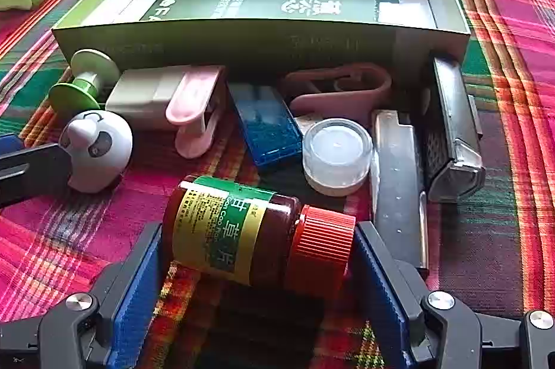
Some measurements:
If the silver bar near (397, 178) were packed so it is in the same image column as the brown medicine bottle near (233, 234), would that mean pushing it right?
No
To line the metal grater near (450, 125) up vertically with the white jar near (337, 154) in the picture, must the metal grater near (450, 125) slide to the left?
Yes
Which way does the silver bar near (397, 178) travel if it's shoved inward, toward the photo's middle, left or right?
Left
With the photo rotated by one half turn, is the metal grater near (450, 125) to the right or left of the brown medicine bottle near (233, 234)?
Left
